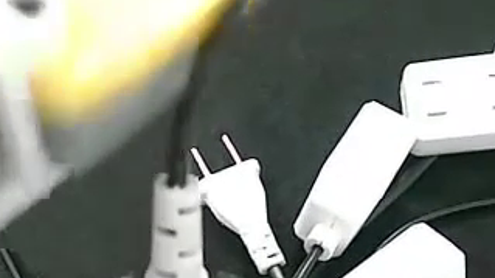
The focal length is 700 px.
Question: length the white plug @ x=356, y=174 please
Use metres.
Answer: 0.055

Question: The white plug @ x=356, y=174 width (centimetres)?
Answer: 2.2

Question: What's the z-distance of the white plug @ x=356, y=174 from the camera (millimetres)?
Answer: 229

